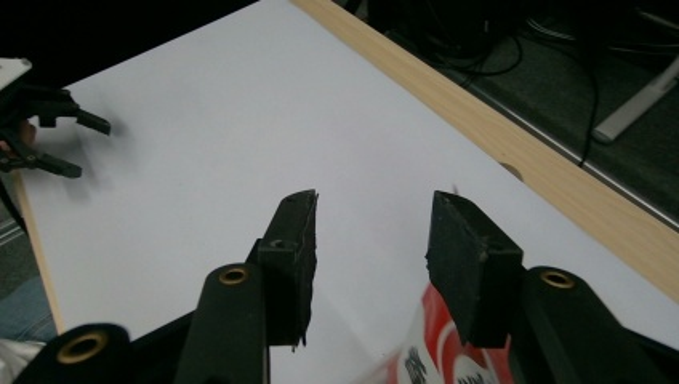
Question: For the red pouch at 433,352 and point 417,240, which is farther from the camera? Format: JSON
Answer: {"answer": "point 417,240"}

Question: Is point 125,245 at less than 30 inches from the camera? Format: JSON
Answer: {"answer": true}

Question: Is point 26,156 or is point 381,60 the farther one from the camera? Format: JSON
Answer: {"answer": "point 381,60"}

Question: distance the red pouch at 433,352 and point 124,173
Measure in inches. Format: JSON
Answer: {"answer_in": 17.2}

